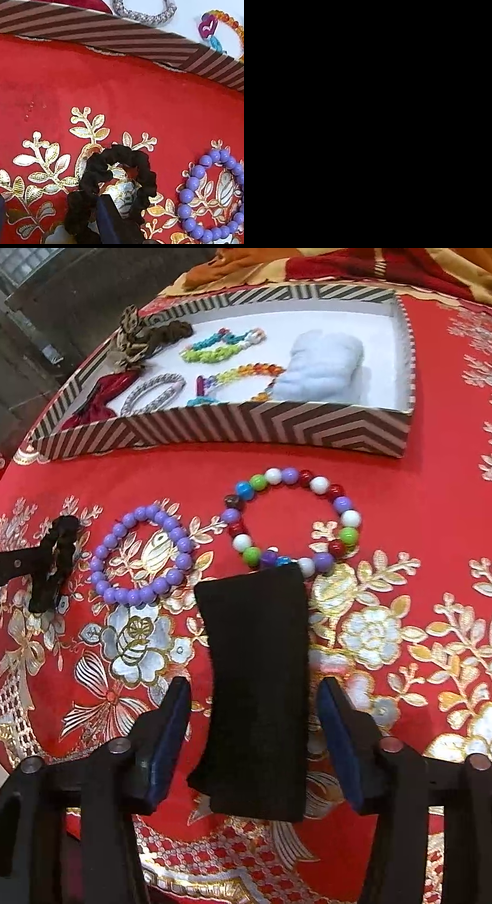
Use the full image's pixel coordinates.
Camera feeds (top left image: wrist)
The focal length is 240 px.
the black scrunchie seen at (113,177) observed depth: 13.7 cm.
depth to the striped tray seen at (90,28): 13.5 cm.
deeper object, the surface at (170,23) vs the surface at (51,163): The surface at (170,23).
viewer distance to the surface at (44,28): 13.6 cm.
